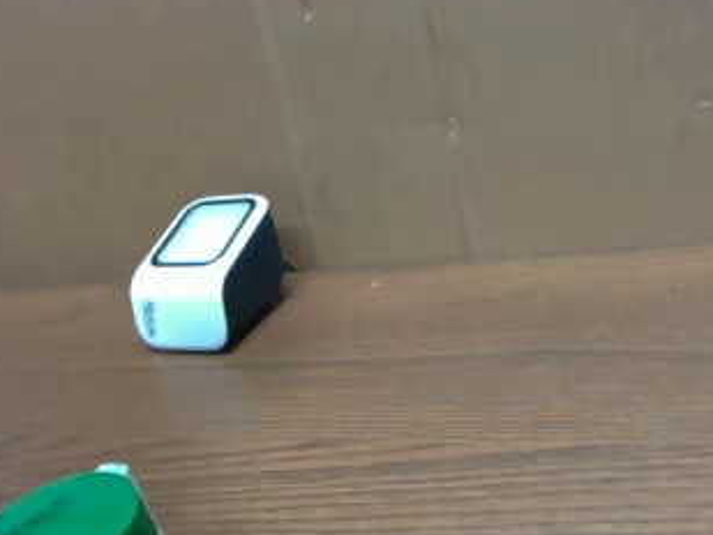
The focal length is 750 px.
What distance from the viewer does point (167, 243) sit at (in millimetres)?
627

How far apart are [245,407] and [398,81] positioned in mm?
282

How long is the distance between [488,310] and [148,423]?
0.254 metres

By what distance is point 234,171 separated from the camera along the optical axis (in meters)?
0.696

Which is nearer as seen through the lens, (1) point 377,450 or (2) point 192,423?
(1) point 377,450

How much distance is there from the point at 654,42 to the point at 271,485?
0.398m

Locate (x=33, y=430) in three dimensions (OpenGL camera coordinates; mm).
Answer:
(-227, -116, -544)

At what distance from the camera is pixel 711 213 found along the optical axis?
0.559 meters

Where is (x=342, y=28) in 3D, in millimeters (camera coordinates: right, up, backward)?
(-9, 187, -601)

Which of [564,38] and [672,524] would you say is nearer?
[672,524]

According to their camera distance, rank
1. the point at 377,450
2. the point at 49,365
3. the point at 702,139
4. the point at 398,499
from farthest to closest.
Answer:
the point at 49,365
the point at 702,139
the point at 377,450
the point at 398,499

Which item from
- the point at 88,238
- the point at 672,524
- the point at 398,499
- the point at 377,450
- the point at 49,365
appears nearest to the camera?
the point at 672,524

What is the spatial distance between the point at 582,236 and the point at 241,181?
309 mm

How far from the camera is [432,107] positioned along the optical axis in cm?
60.2

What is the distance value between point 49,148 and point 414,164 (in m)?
0.374

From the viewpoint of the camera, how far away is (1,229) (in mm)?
841

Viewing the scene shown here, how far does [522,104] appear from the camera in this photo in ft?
1.891

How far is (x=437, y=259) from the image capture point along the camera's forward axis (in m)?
0.660

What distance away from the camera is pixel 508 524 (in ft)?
1.140

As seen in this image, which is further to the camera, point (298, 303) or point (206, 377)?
point (298, 303)

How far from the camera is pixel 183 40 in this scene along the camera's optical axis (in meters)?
0.656

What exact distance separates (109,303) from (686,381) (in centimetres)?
53.9

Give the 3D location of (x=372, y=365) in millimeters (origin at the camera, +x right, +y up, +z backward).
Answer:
(12, -68, -517)
